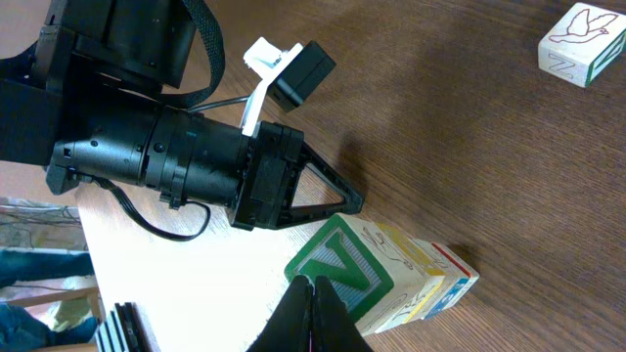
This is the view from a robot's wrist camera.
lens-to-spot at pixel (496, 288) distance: 20.0 centimetres
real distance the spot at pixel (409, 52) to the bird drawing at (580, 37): 12.3 centimetres
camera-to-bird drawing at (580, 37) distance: 18.1 centimetres
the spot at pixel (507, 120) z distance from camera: 22.1 centimetres
